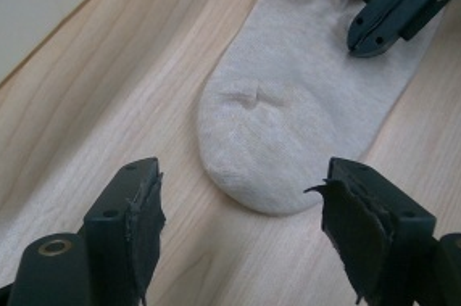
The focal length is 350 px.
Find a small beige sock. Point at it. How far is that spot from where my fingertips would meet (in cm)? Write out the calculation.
Where the fingertips would meet: pixel (234, 175), depth ≈ 10.8 cm
Small beige sock: pixel (299, 99), depth ≈ 16.9 cm
Forward = object depth - fingertip depth = 16.9 - 10.8 = 6.1 cm
Right of the fingertips ≈ 3.4 cm
Down from the fingertips ≈ -3.9 cm
Straight-line distance = √(forward² + right² + down²) = √(6.1² + 3.4² + (-3.9)²) = 8.0 cm
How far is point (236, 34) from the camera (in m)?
0.172
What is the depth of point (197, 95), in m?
0.162
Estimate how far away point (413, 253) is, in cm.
7.5
